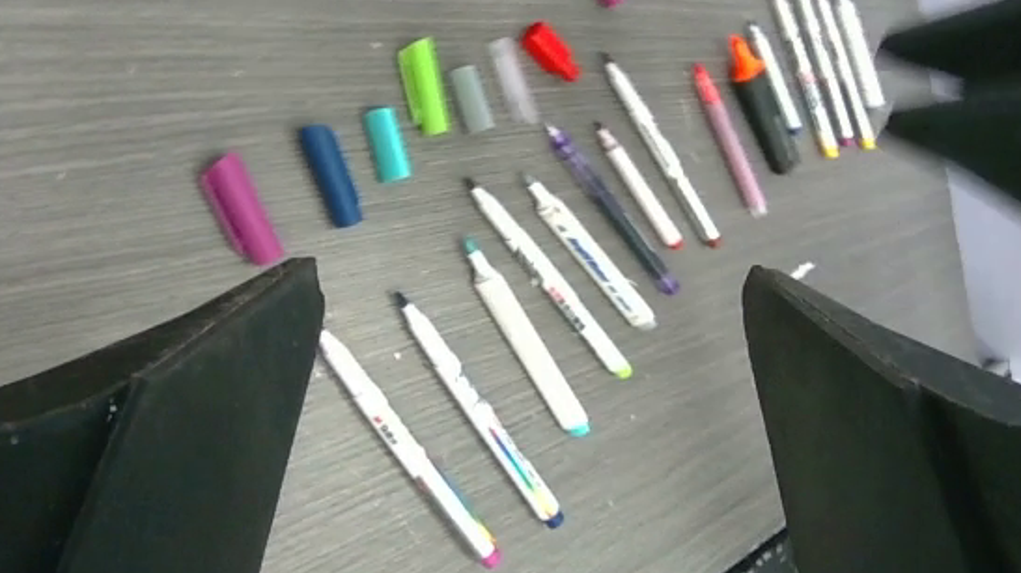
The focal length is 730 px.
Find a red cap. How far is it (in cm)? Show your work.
Location: (547, 49)
Edges: (528, 29), (575, 77)
Size in pixels = √((575 − 528)² + (77 − 29)²) = 67 px
Real size ≈ 3.4 cm
Depth = focal length × real size ÷ size in pixels = 730 × 3.4 ÷ 67 = 37.0 cm
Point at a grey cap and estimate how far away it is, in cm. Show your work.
Location: (469, 86)
Edges: (462, 68), (481, 131)
Size in pixels = √((481 − 462)² + (131 − 68)²) = 66 px
Real size ≈ 2.9 cm
Depth = focal length × real size ÷ size in pixels = 730 × 2.9 ÷ 66 = 32.1 cm
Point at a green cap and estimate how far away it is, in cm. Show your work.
Location: (419, 58)
Edges: (414, 44), (434, 133)
Size in pixels = √((434 − 414)² + (133 − 44)²) = 91 px
Real size ≈ 3.9 cm
Depth = focal length × real size ÷ size in pixels = 730 × 3.9 ÷ 91 = 31.3 cm
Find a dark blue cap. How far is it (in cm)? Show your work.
Location: (320, 142)
Edges: (312, 125), (351, 224)
Size in pixels = √((351 − 312)² + (224 − 125)²) = 106 px
Real size ≈ 4.1 cm
Depth = focal length × real size ÷ size in pixels = 730 × 4.1 ÷ 106 = 28.2 cm
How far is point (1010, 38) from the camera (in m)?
0.24
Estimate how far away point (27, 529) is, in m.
0.06
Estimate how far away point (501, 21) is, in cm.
35.8
